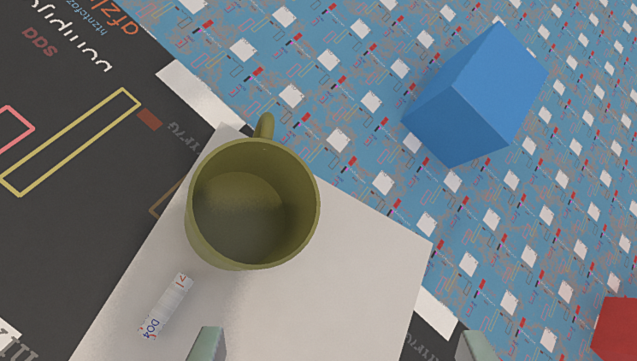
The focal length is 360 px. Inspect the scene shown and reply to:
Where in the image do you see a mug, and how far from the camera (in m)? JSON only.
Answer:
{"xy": [251, 203], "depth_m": 0.326}

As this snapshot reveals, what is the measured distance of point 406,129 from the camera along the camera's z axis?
5.237 ft

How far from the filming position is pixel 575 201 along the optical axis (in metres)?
1.883

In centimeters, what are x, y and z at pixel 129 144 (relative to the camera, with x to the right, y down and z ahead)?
(-16.1, -3.0, 30.7)

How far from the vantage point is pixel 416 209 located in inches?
59.61

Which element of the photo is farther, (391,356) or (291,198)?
(391,356)

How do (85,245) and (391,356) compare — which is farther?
(391,356)

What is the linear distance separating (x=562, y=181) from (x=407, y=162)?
0.953 metres

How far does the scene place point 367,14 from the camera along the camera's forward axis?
1677 millimetres

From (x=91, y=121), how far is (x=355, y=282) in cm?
27.3

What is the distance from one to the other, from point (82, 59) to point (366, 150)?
4.106ft

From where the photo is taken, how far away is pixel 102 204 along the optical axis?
0.948 ft

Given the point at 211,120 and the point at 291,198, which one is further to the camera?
the point at 211,120

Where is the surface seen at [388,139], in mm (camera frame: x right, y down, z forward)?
(302, -175, 1548)

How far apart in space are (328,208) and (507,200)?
5.318 feet

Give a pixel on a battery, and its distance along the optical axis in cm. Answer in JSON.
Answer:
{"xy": [165, 306], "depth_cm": 27.4}

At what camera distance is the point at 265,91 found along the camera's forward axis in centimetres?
139.2

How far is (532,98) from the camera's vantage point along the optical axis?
1.430 m

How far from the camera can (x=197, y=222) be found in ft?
1.004
